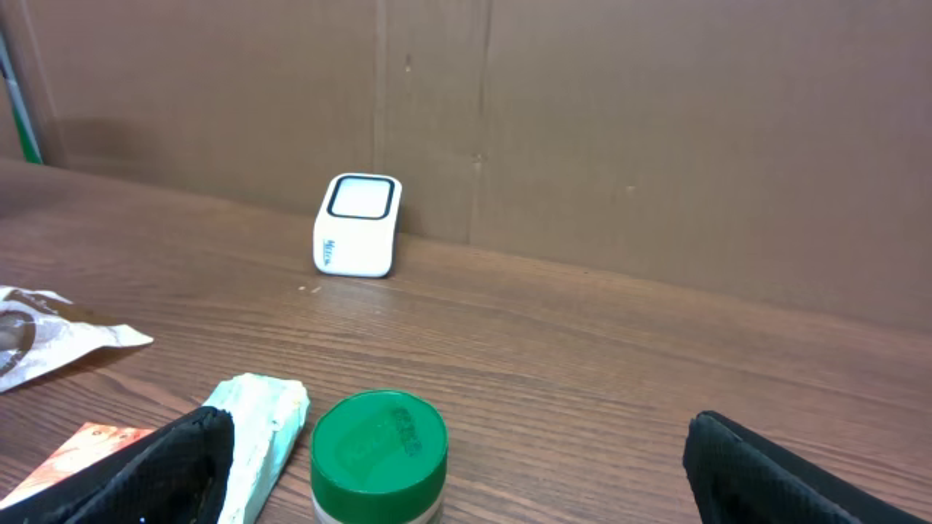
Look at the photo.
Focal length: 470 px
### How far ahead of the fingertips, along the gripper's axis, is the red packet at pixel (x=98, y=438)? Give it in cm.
14.0 cm.

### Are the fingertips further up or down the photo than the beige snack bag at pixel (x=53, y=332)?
Down.

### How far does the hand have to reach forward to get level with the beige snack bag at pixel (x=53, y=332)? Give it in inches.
9.1 in.

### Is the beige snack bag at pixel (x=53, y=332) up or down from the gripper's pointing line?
Down.

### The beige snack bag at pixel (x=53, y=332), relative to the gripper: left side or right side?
Left.

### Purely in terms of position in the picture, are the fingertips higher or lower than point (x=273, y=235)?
Lower.

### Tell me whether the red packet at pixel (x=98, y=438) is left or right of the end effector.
Left.

